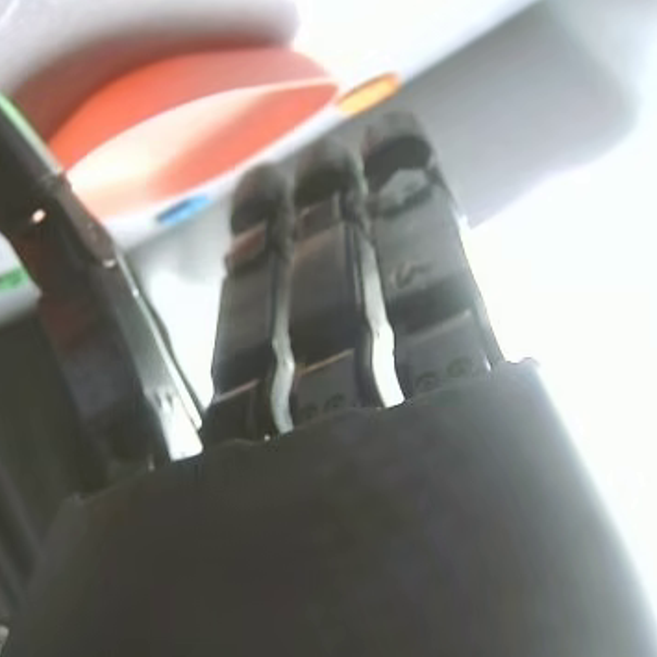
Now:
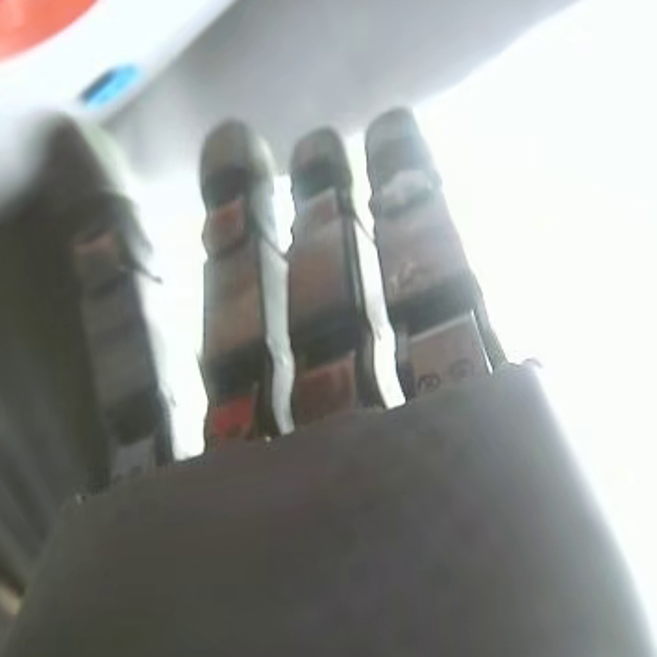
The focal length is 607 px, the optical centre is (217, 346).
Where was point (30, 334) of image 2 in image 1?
[55, 421]
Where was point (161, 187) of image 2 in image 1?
[200, 290]
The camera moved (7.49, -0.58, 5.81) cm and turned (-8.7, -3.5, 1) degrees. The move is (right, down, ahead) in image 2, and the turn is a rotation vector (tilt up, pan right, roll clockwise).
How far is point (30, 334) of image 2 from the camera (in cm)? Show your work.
Same point in image 1: (55, 421)
Lens distortion: small
Corrected for the turn = (55, 421) rotated by (8.7, 3.5, -1) degrees = (96, 330)
Disparity in x = 96 - 30 = 66 px
Pixels from centre = 96 - 217 = -121 px
Depth = (focal length × move right - pixels from centre × move ahead) / disparity = (607 × 7.49 - (-121) × 5.81) / 66 = (4546.43 - (-703.01)) / 66 = 5249.44 / 66 = 79.5 cm
